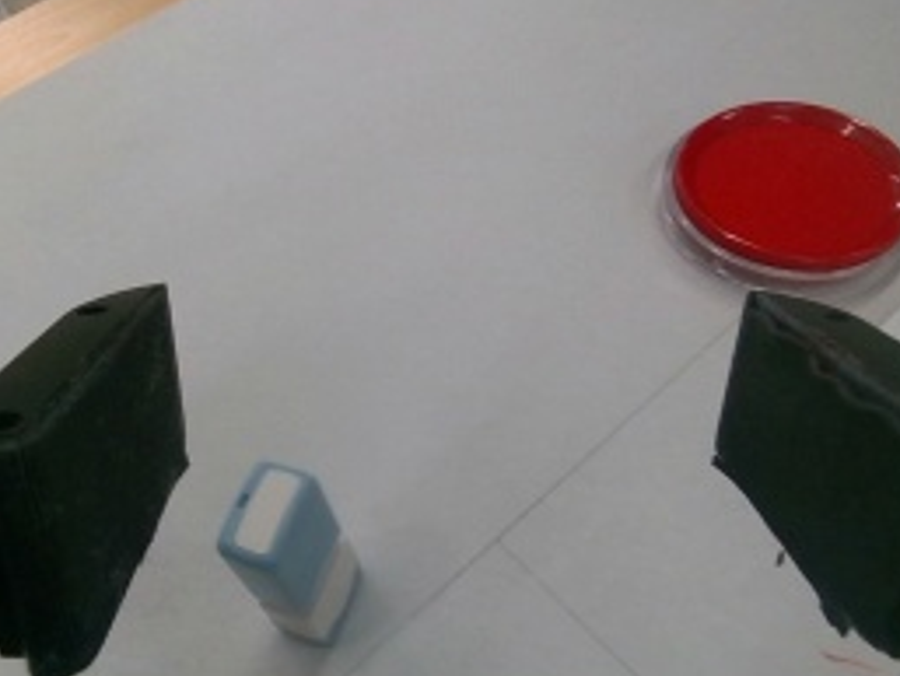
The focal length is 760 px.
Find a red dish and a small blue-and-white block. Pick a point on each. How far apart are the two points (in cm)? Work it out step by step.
Red dish: at (796, 183), depth ≈ 24.9 cm
Small blue-and-white block: at (288, 548), depth ≈ 15.4 cm
Offset in the image plane ≈ 18.5 cm
Depth offset = 24.9 - 15.4 = 9.5 cm
Distance = √(offset in the image plane² + depth offset²) = √(18.5² + 9.5²) = 20.8 cm
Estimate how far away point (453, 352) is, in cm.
24.1
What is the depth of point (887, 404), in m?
0.079
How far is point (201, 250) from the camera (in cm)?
27.5
